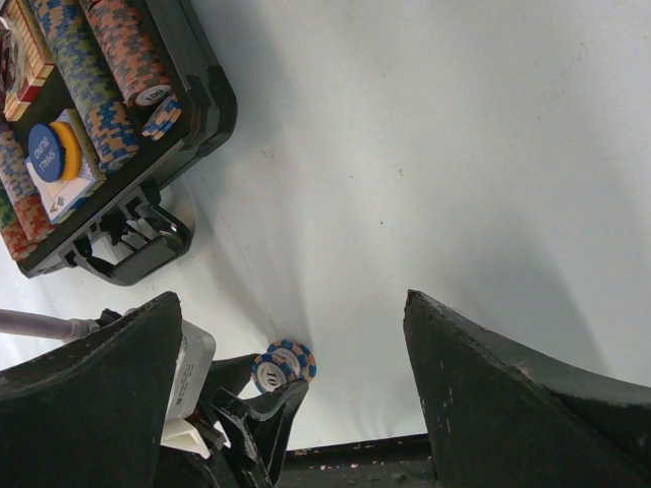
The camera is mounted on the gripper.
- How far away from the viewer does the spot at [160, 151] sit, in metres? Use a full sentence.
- The distance from the camera to the spot at [160, 151] is 0.30 metres.
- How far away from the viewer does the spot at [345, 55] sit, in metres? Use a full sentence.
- The distance from the camera to the spot at [345, 55] is 0.28 metres.
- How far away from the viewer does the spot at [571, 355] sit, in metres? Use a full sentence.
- The distance from the camera to the spot at [571, 355] is 0.26 metres.
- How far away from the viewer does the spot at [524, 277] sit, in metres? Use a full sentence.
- The distance from the camera to the spot at [524, 277] is 0.26 metres.
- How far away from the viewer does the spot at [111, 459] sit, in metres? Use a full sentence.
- The distance from the camera to the spot at [111, 459] is 0.09 metres.
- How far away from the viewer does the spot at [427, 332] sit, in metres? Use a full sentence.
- The distance from the camera to the spot at [427, 332] is 0.12 metres.
